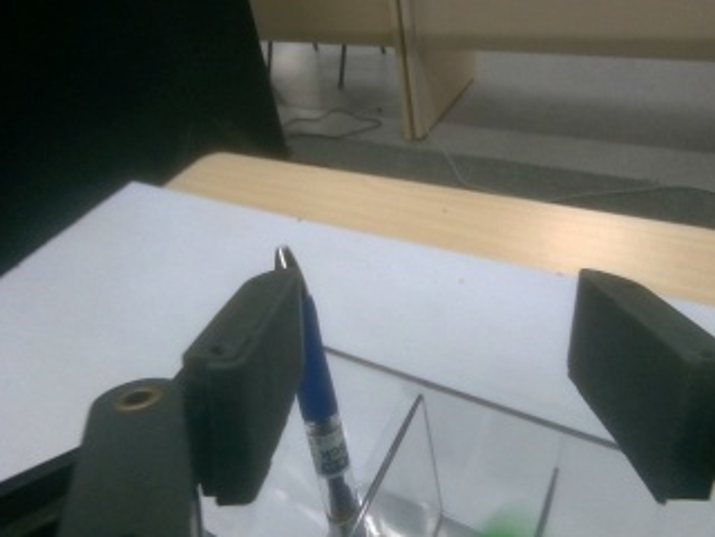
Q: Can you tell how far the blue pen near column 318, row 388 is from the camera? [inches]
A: 5.9 inches
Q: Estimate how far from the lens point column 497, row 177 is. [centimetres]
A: 157.2 centimetres
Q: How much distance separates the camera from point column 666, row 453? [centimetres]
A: 6.7 centimetres
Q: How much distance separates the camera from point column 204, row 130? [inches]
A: 46.1 inches
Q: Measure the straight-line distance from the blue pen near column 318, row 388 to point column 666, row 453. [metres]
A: 0.102 metres
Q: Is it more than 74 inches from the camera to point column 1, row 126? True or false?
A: False
